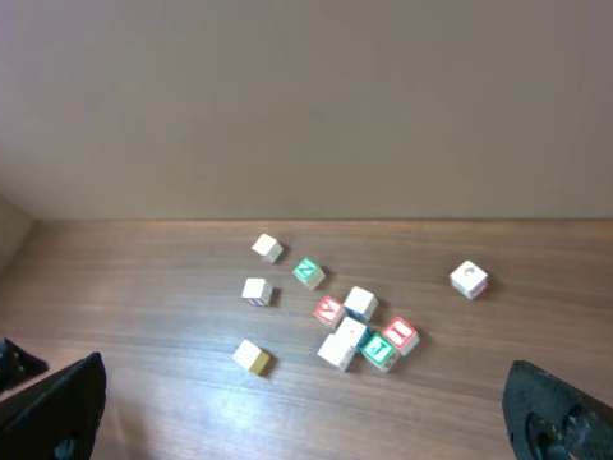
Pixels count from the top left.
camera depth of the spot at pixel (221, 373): 0.583 metres.
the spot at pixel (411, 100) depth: 0.440 metres.
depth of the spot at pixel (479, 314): 0.501 metres.
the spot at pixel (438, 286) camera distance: 0.539 metres.
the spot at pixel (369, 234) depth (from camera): 0.624 metres.
